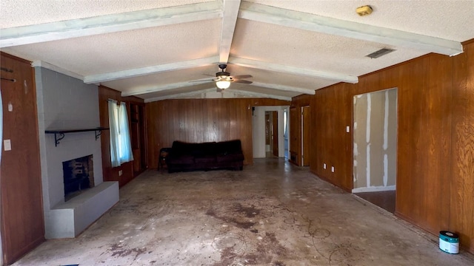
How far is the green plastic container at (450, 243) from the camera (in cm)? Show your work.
Edge pixels: (449, 230), (449, 253)
Actual span ≈ 23.5 cm
Span in pixels = 253 − 230 = 23 px
Focal length ≈ 240 px
Distance = focal length × actual span / span in pixels = 240 × 23.5 / 23 = 245.2 cm
